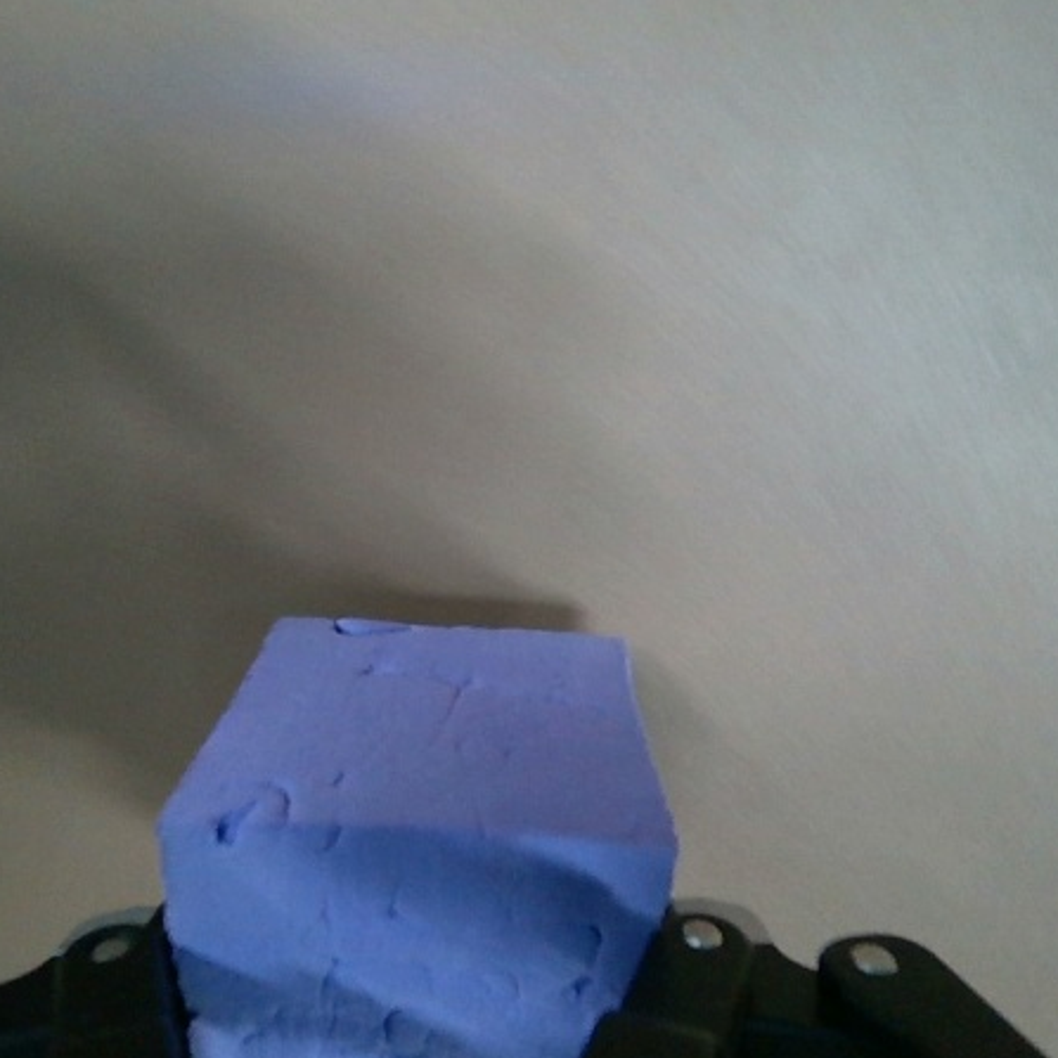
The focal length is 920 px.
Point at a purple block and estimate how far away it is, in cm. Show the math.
Position in the image: (420, 831)
Opposite edges: (162, 846), (675, 846)
Size in pixels = 675 - 162 = 513 px
Actual size ≈ 6.0 cm
Distance = focal length · actual size / size in pixels = 920 · 6.0 / 513 = 10.8 cm
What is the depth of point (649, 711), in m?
0.181
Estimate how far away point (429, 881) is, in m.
0.106
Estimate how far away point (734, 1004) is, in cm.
10.0
